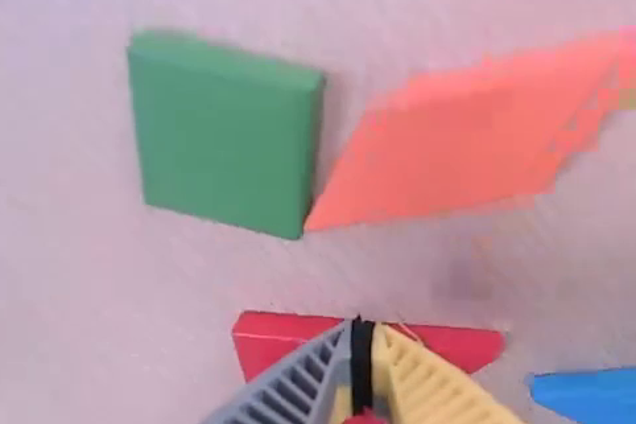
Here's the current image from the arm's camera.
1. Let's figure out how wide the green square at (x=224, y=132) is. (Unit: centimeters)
~3.5 centimeters.
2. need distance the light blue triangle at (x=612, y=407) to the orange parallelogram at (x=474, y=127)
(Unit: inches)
~3.0 inches.
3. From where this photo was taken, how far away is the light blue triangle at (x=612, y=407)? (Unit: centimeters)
~14.2 centimeters.
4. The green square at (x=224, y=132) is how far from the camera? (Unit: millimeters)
~111 millimeters.
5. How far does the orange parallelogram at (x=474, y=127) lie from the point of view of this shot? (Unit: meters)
~0.110 meters.
